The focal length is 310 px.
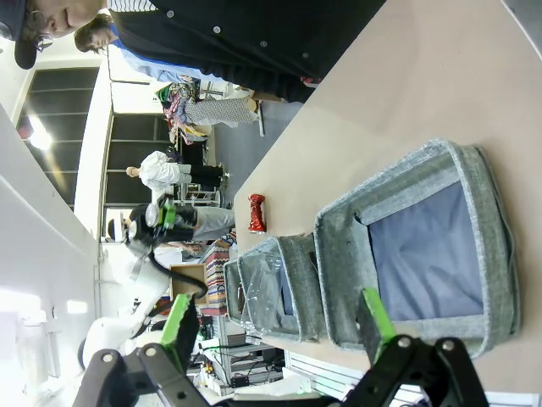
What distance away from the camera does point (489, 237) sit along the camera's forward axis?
0.766 feet

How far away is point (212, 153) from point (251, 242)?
5054 mm

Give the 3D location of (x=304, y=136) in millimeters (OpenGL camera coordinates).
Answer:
(78, 173, -712)

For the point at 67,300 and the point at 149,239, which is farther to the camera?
the point at 67,300

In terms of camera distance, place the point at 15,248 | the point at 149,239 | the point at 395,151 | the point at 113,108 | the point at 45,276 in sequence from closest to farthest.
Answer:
1. the point at 395,151
2. the point at 149,239
3. the point at 15,248
4. the point at 45,276
5. the point at 113,108

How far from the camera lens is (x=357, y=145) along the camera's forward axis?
1.705 feet

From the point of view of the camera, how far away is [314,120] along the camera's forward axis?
66.1 centimetres

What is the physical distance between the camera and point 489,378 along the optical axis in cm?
25.6

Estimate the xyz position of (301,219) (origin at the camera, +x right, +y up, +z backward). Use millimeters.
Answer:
(71, -23, -733)

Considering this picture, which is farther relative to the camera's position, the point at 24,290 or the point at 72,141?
the point at 72,141

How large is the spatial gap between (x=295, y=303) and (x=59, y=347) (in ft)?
12.656

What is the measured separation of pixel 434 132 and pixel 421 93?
6.3cm

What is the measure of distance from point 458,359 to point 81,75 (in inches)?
315.73

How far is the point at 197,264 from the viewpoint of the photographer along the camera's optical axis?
2653 millimetres

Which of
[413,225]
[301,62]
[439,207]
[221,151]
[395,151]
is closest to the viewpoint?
[439,207]

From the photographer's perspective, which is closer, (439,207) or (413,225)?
(439,207)

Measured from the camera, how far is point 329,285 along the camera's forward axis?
0.473m

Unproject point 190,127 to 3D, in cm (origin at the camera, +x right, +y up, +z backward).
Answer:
(-78.3, 78.6, -278.8)

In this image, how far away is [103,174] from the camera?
5.806m

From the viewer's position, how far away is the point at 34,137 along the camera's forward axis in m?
3.886

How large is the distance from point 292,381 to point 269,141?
2.530 metres

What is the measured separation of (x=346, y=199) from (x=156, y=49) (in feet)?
1.862

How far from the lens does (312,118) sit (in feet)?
2.202
